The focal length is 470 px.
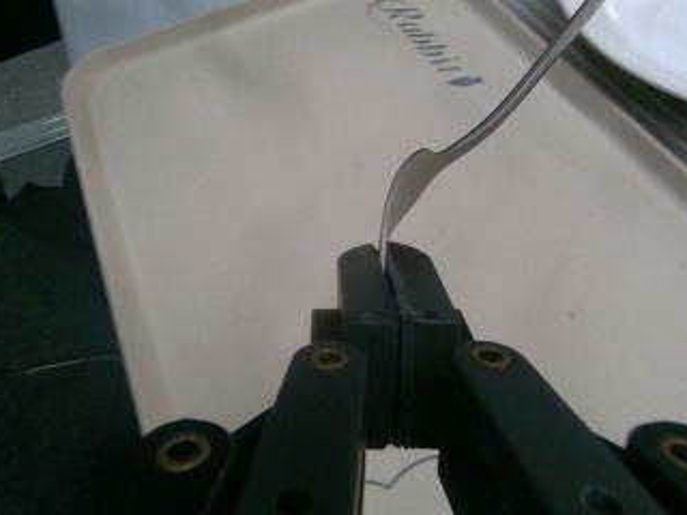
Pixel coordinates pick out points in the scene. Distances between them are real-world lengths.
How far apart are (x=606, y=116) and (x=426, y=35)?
120 mm

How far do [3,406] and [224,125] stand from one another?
0.560 feet

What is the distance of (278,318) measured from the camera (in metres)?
0.20

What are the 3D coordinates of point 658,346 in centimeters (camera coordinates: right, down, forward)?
(12.9, 3.7, 19.2)

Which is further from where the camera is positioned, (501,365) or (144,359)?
(144,359)

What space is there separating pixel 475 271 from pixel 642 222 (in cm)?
8.5

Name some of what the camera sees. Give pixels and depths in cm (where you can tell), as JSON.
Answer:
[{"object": "utensil", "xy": [486, 123]}, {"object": "tray", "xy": [205, 162], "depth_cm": 25.1}]

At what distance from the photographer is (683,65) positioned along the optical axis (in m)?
0.26

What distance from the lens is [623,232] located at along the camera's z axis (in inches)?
8.59

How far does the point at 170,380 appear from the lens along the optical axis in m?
0.19

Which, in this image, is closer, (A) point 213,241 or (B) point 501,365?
(B) point 501,365

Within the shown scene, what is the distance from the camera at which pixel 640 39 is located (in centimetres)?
27.1

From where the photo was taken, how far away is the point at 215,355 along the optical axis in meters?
0.20

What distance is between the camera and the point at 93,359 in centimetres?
20.5

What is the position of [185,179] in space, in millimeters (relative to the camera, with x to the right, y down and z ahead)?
(-84, -42, 246)

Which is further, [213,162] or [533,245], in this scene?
[213,162]

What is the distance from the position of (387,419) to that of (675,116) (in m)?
0.27

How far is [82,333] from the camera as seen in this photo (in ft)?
0.70
